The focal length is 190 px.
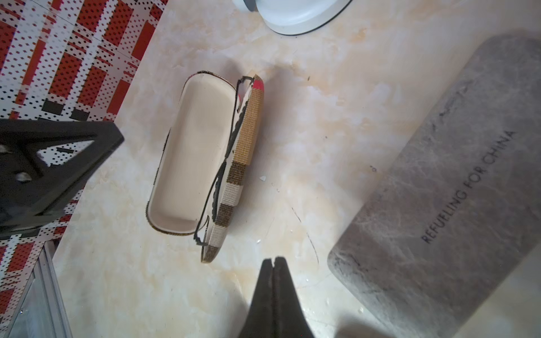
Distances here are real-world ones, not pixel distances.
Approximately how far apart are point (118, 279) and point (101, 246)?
7.2cm

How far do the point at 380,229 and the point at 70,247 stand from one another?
0.518m

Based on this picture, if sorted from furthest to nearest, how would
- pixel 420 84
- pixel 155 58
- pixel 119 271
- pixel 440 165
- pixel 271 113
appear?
pixel 155 58
pixel 119 271
pixel 271 113
pixel 420 84
pixel 440 165

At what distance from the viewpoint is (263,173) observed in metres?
0.191

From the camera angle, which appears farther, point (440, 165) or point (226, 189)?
point (226, 189)

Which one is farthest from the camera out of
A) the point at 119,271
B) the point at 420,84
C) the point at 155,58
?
the point at 155,58

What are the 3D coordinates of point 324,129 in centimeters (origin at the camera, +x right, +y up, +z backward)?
(4.7, 3.1, -17.0)

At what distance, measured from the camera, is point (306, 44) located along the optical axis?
0.625 ft

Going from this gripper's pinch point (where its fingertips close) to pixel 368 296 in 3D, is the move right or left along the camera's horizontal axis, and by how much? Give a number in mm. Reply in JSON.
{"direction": "right", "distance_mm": 56}

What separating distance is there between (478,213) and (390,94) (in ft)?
0.311

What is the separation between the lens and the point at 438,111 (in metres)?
0.109

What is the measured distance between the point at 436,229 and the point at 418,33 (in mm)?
140

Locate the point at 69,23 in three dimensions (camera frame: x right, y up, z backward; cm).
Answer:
(-31.0, 20.5, -28.9)

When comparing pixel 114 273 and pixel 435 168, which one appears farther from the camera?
pixel 114 273

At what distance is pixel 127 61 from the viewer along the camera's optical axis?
36.2 cm

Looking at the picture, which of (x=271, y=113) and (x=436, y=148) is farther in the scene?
(x=271, y=113)

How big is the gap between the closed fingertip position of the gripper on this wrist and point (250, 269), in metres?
0.098

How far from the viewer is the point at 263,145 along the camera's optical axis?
0.641 feet

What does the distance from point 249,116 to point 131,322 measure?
0.298 m

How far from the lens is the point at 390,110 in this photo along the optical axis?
149 millimetres

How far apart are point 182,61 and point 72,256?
0.386 m

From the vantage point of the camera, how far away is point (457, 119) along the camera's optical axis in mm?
104

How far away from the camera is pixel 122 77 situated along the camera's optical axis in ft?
1.212

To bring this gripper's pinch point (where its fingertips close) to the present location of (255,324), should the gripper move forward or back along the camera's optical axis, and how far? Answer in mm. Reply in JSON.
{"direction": "back", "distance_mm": 36}

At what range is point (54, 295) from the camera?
0.357m

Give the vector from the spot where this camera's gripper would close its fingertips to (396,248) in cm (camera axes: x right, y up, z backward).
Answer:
(7.0, 0.7, -1.2)

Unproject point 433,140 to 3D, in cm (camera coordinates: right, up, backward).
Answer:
(9.2, 1.4, -10.8)
